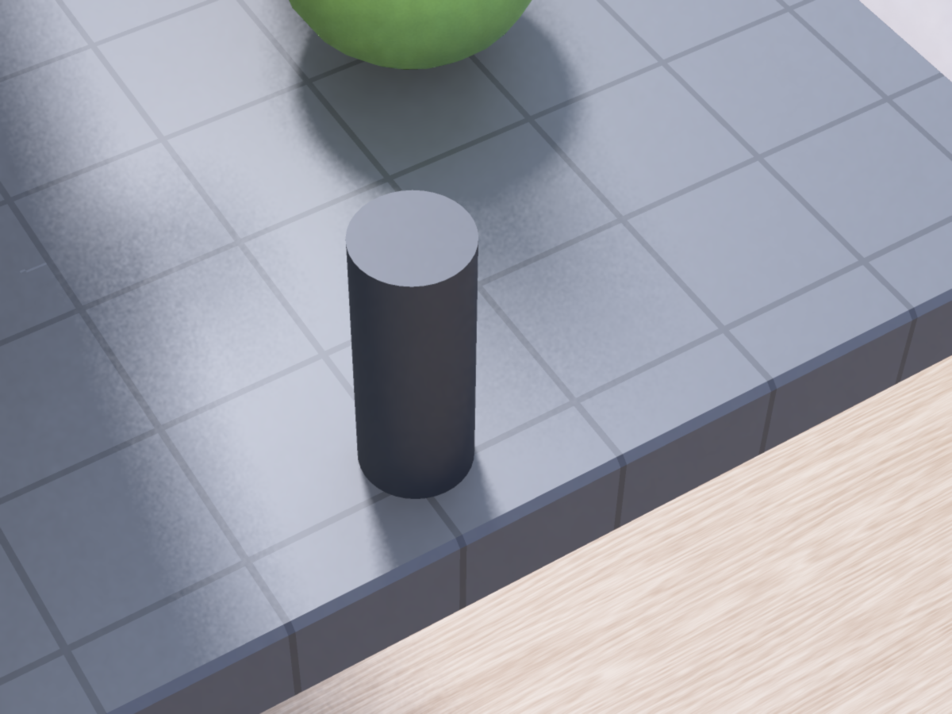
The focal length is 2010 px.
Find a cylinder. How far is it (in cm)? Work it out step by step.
Pixel: (413, 340)
Endpoints: (351, 344), (476, 344)
Size in pixels = 476 - 351 = 125 px
Physical size ~ 2.7 cm
Distance = focal length * physical size / size in pixels = 2010 * 2.7 / 125 = 43.4 cm
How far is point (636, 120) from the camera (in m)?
0.557
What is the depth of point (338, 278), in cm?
51.8
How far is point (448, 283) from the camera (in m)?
0.419
